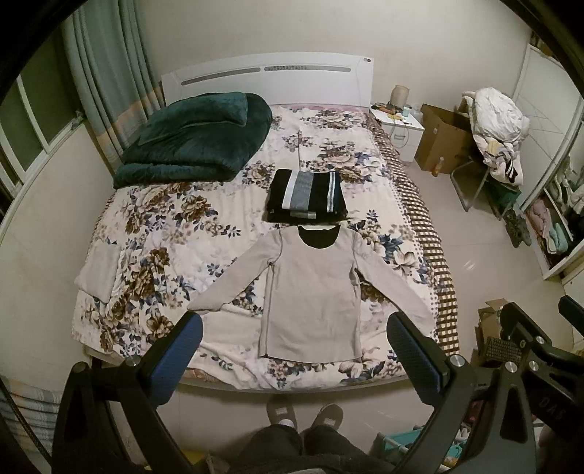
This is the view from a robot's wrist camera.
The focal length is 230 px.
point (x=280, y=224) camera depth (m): 0.870
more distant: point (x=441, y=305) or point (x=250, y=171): point (x=250, y=171)
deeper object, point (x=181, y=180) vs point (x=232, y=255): point (x=181, y=180)
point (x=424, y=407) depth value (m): 0.814
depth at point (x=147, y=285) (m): 0.718
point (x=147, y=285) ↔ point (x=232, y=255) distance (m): 0.367
